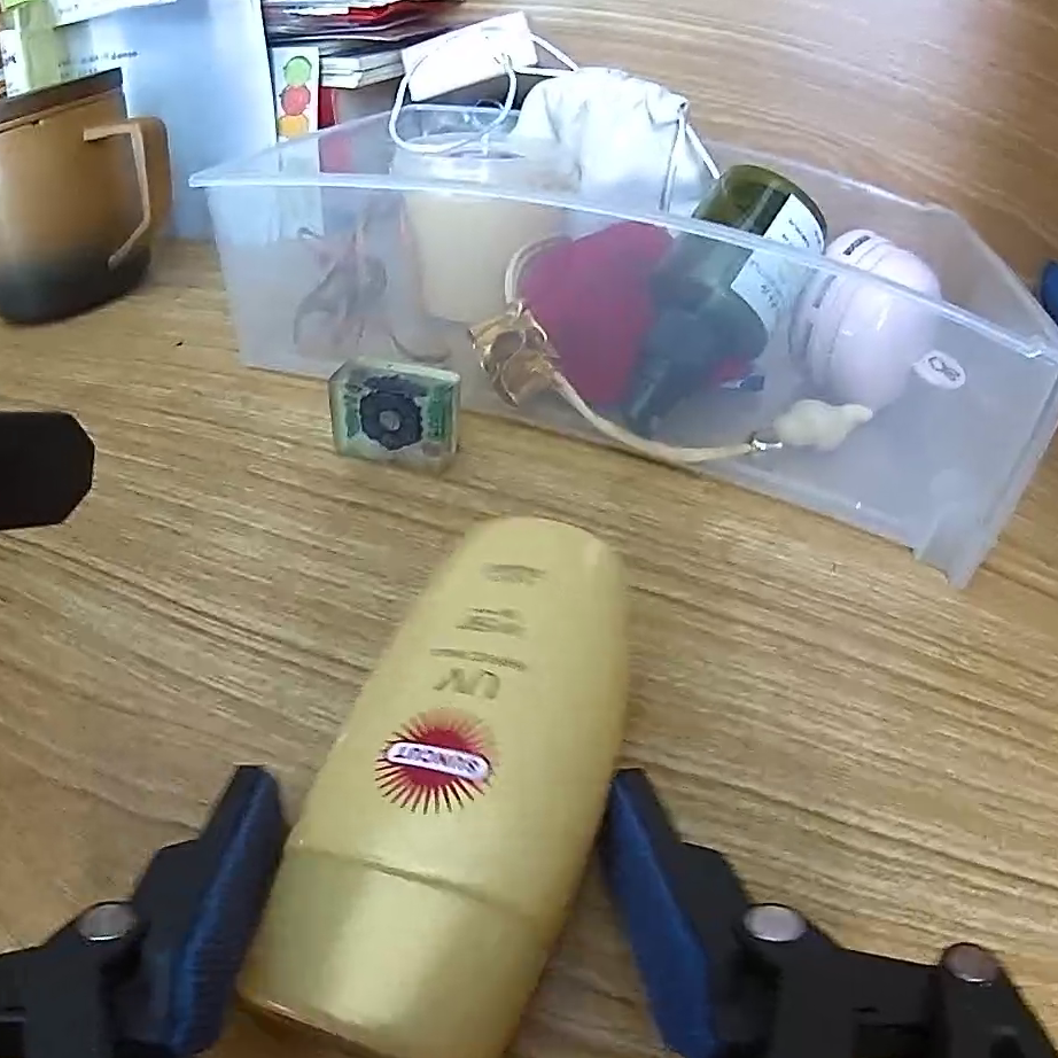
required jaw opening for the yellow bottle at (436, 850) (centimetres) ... 4.3
